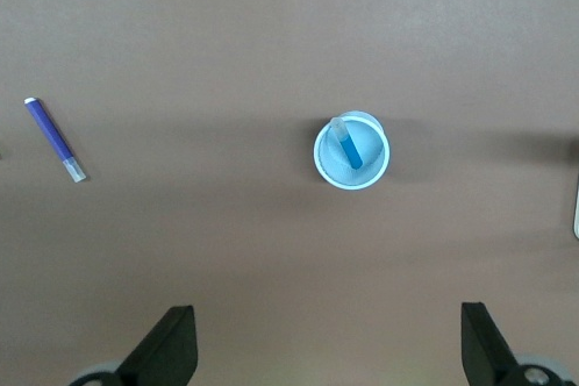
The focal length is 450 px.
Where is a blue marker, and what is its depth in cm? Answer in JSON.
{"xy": [34, 105], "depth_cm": 62.8}
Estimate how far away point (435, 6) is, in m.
0.591
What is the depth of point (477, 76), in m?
0.608
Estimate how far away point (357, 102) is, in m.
0.621
